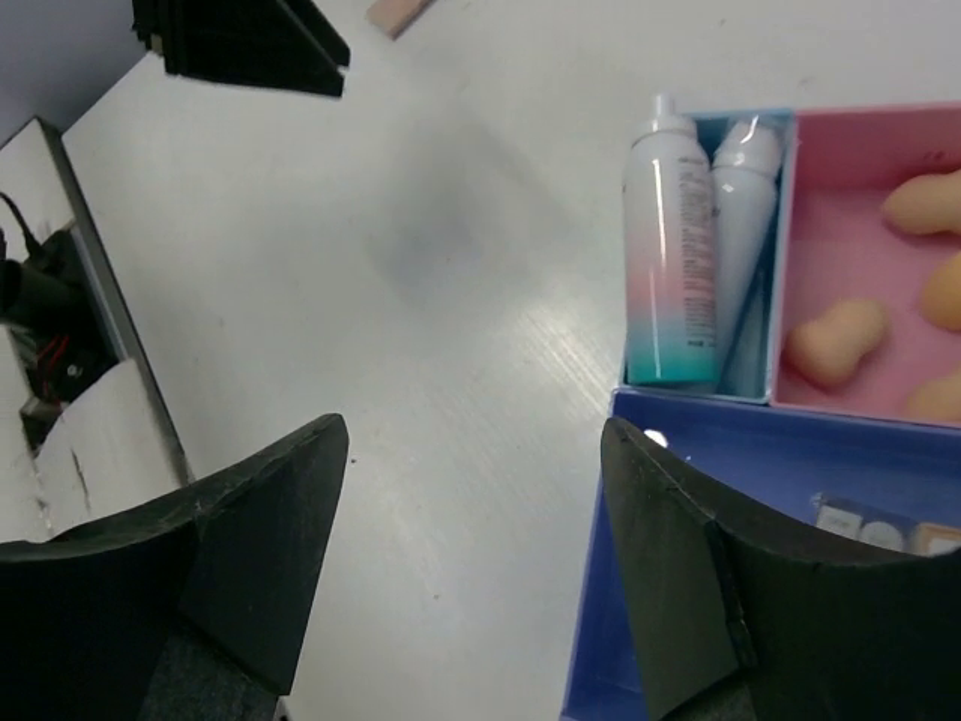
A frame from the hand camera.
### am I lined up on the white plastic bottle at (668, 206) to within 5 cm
no

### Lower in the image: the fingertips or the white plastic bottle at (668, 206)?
the fingertips

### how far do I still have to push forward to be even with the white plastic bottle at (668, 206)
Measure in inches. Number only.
6.4

